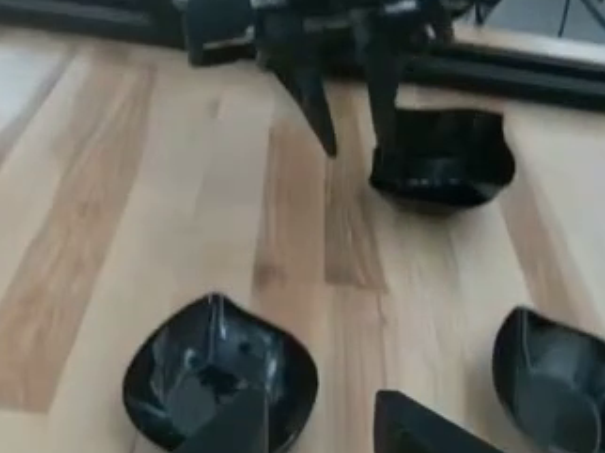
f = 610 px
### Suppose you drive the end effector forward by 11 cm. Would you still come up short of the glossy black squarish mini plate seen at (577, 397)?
Yes.

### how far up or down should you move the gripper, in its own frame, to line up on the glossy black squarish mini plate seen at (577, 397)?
9.6 cm down.

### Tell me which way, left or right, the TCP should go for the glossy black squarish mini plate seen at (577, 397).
Right.

